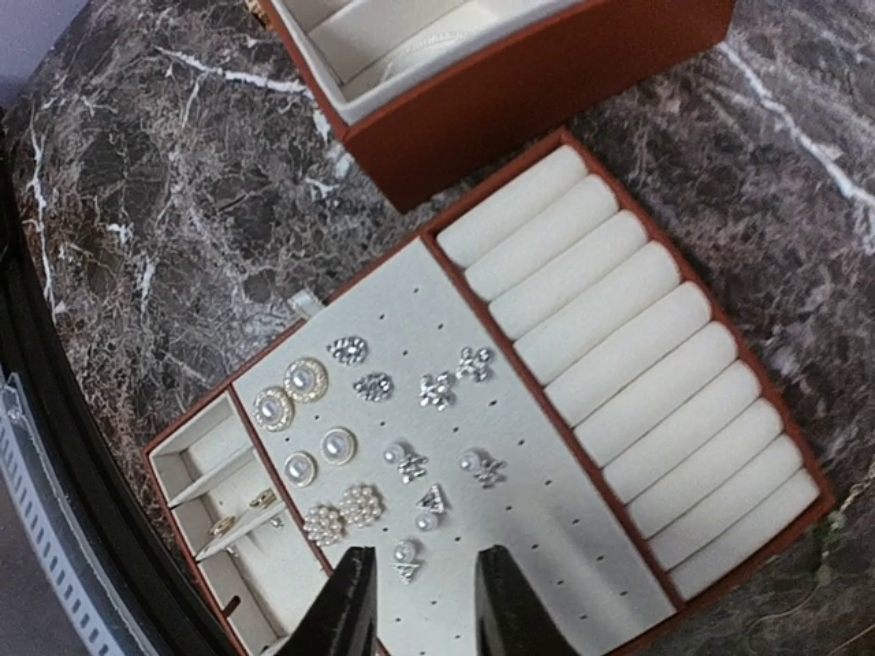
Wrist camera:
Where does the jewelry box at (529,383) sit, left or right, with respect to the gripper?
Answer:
right
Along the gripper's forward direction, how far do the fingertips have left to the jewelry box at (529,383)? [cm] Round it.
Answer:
about 5 centimetres
